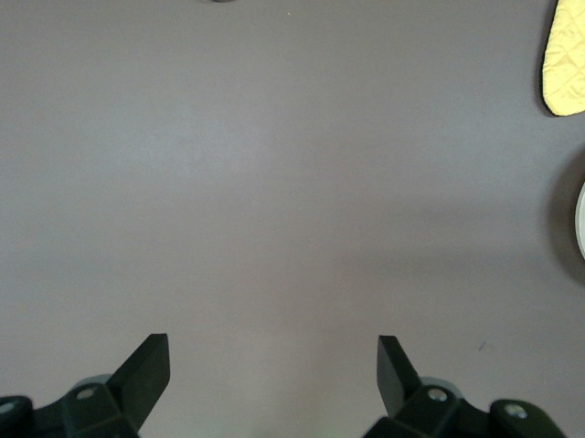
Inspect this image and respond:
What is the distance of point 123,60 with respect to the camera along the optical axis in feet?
1.995

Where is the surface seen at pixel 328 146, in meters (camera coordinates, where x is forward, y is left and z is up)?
(0.612, -0.057, 0.132)

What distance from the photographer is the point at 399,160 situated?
0.611m

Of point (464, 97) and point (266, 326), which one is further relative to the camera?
point (266, 326)

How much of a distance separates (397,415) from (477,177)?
60.4cm

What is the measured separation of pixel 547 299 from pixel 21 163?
3.240 ft

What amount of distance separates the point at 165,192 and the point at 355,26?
432 millimetres

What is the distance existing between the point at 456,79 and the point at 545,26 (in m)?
0.159

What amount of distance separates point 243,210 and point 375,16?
393 millimetres

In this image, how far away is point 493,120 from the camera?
59.5 cm

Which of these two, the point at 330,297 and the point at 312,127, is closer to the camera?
the point at 312,127

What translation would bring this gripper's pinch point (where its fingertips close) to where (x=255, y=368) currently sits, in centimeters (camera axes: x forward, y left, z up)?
(51.3, 6.6, -21.7)

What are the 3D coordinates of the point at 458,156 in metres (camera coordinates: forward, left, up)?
(0.606, -0.280, 0.114)

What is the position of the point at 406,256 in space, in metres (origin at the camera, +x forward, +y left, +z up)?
(0.634, -0.199, -0.061)

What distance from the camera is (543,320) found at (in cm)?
64.1

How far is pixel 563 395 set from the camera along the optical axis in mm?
659

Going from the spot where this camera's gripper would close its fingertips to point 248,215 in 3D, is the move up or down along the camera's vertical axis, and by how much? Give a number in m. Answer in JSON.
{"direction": "up", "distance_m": 0.075}

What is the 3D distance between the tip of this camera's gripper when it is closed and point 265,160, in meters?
0.489

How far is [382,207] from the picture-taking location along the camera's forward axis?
623mm

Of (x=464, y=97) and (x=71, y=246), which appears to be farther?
(x=71, y=246)

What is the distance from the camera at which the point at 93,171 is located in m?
0.638

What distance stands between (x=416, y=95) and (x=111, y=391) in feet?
2.009

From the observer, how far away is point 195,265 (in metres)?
0.654

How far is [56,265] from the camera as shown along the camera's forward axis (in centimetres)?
66.6

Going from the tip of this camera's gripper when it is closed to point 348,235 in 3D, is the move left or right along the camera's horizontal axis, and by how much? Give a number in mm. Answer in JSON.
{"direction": "right", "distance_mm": 105}
